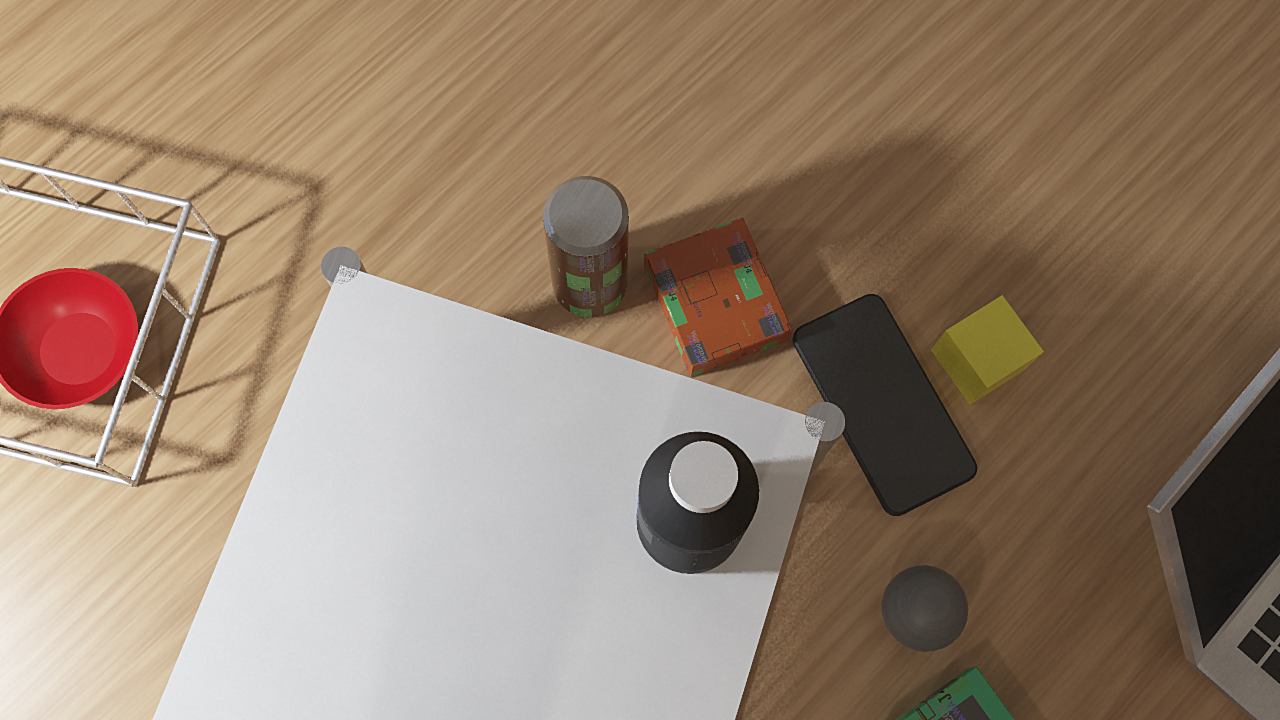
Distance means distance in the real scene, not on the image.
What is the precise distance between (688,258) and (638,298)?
1.89 inches

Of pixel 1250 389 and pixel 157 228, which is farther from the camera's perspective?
pixel 157 228

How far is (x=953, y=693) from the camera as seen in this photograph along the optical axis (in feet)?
2.91

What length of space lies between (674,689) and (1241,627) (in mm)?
429

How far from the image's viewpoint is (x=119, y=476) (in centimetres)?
90.8

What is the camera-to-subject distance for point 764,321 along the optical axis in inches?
37.45

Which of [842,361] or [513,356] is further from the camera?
[842,361]

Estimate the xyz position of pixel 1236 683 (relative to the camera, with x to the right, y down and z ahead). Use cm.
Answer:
(38.8, 21.1, 90.5)

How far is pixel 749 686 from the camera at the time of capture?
91.1 cm

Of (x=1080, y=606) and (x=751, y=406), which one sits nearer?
(x=751, y=406)

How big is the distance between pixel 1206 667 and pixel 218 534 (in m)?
0.66

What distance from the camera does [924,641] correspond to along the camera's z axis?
87.8cm

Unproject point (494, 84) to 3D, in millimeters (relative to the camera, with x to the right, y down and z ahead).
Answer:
(-107, -203, 1026)

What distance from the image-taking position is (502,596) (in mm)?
723

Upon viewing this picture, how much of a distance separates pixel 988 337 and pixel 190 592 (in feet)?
1.83

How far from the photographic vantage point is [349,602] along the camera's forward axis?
72.1 cm

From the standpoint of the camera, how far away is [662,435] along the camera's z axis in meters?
0.75
